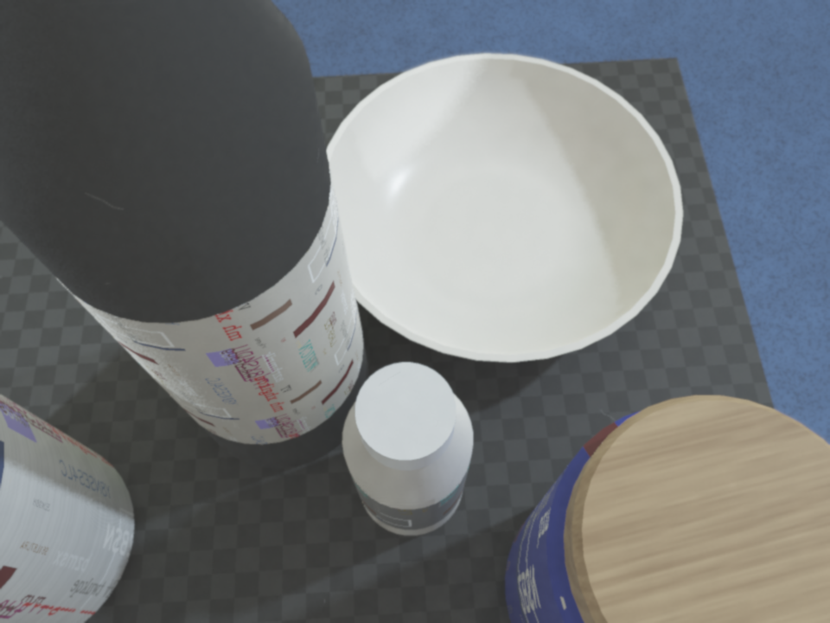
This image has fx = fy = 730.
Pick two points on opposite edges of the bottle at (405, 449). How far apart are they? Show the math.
Physical span ≈ 4.2 cm
Opposite edges: (350, 472), (470, 424)
Span in the image = √((470 - 350)² + (472 - 424)²) = 129 px
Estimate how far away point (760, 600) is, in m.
0.164
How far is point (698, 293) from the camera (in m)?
0.343
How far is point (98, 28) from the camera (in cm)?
11.6
